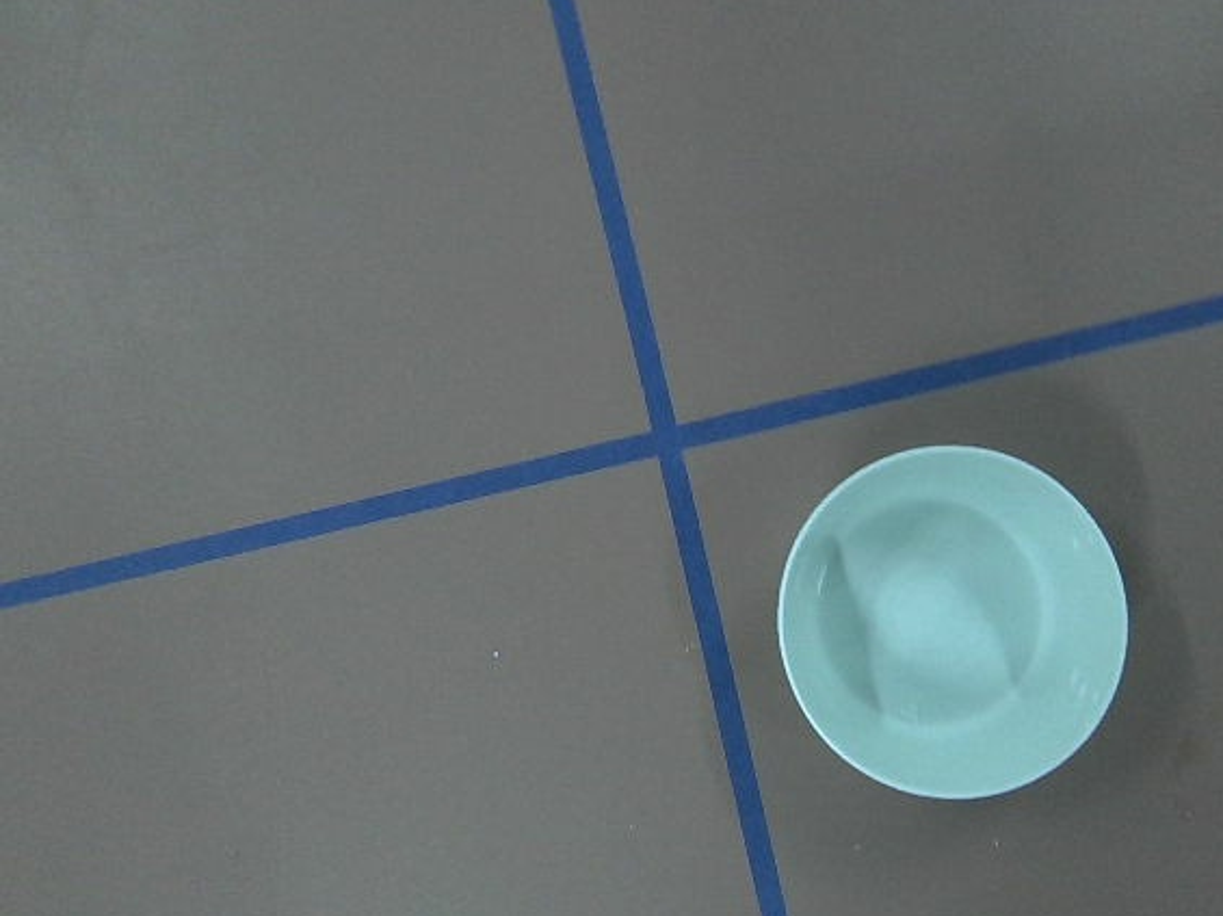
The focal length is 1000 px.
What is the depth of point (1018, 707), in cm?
38.0
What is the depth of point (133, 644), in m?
0.407
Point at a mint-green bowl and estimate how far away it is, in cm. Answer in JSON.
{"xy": [955, 594], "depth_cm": 38.8}
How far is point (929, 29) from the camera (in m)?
0.392
